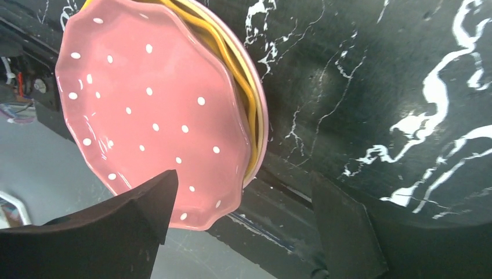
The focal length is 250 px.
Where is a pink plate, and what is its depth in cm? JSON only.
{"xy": [152, 110], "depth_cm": 20.9}
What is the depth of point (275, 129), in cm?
22.5
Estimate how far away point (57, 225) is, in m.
0.07
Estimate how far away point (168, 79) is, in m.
0.19
